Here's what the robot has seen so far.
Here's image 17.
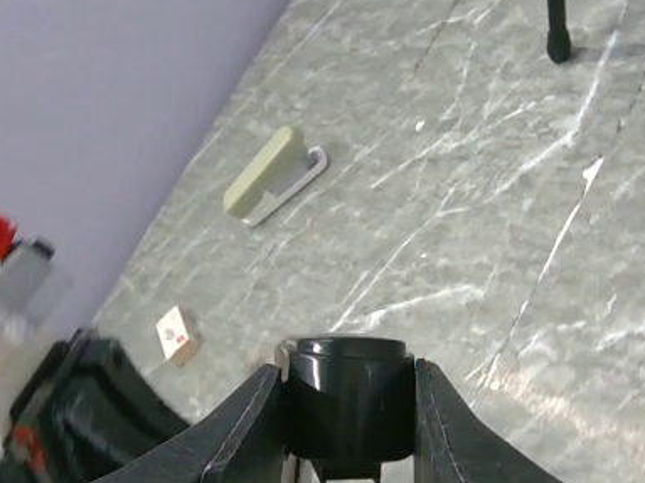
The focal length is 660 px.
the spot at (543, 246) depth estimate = 44.2 cm
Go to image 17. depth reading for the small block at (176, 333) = 63.8 cm
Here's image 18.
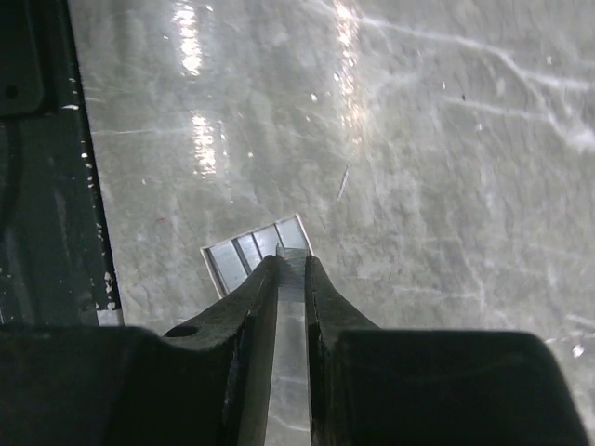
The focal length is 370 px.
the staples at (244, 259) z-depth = 20.1 cm
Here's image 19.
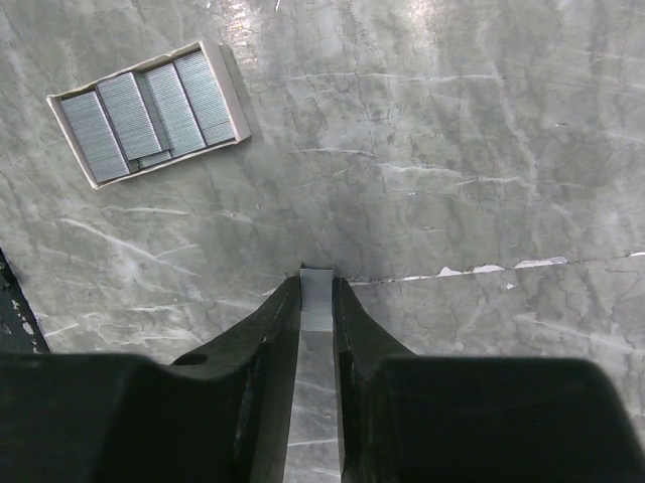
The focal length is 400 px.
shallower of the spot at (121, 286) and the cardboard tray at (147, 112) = the cardboard tray at (147, 112)
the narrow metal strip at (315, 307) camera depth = 15.5 cm
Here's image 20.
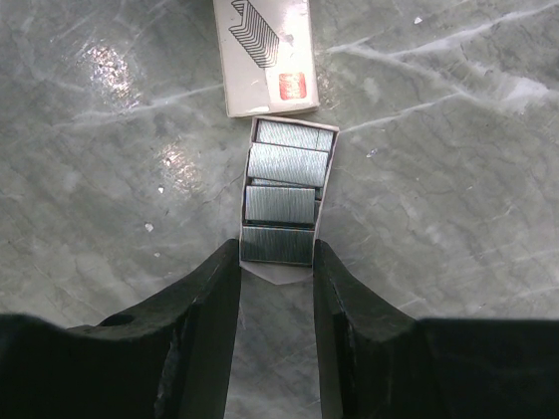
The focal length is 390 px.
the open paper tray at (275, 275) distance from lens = 15.2 cm
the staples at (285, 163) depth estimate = 14.2 cm
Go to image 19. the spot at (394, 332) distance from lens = 15.7 cm
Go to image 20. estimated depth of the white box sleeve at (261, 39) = 12.7 cm
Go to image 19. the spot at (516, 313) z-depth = 15.1 cm
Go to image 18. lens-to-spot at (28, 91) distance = 18.0 cm
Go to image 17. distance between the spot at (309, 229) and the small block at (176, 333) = 16.4 cm
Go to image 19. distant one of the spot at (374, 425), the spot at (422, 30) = the spot at (422, 30)
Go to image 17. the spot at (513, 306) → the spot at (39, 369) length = 28.9 cm
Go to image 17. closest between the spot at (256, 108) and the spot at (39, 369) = the spot at (39, 369)
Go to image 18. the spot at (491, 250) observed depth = 20.2 cm
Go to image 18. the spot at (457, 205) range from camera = 19.9 cm
